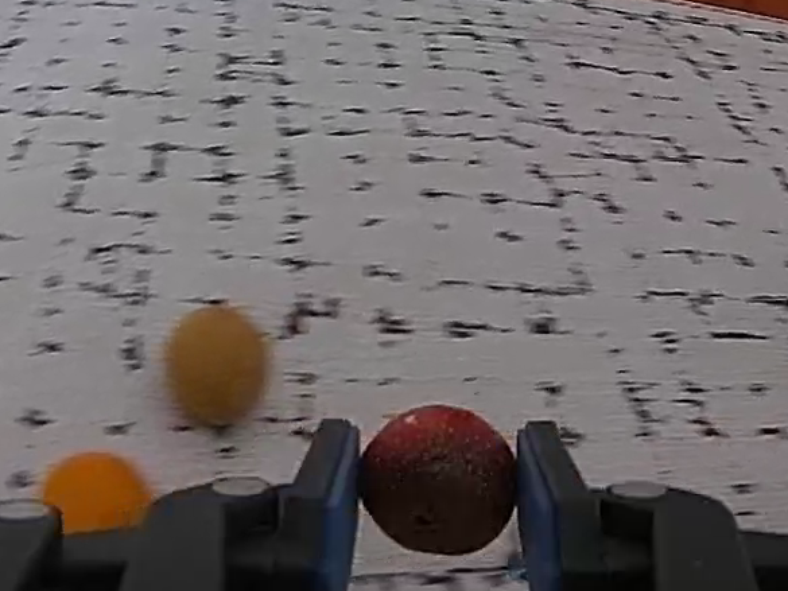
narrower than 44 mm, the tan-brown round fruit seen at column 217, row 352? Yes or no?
Yes.
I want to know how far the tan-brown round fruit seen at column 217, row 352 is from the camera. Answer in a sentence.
From the viewpoint of this photo, the tan-brown round fruit seen at column 217, row 352 is 225 mm away.
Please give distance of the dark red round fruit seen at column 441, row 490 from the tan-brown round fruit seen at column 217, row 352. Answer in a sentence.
The dark red round fruit seen at column 441, row 490 and the tan-brown round fruit seen at column 217, row 352 are 105 mm apart.
